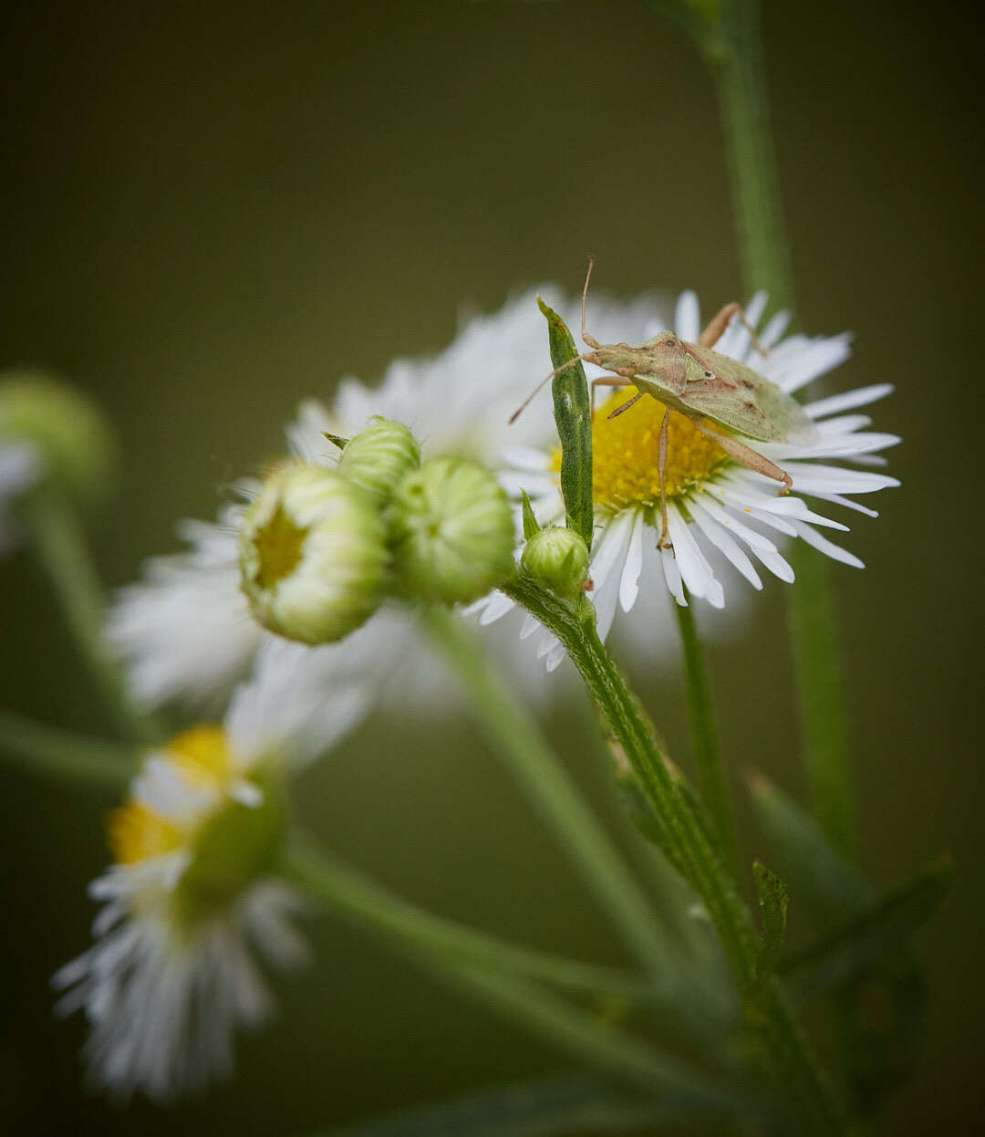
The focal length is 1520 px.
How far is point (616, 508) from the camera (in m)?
0.05
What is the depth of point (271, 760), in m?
0.06
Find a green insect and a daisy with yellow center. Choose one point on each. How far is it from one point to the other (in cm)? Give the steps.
Green insect: at (699, 393), depth ~ 4.8 cm
Daisy with yellow center: at (202, 883), depth ~ 5.9 cm
Offset across the image ~ 2.5 cm
Depth offset = 5.9 - 4.8 = 1.1 cm
Straight-line distance = sqrt(offset across the image**2 + depth offset**2) = sqrt(2.5**2 + 1.1**2) = 2.7 cm
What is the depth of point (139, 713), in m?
0.07
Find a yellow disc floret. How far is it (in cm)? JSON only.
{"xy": [642, 455], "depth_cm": 5.0}
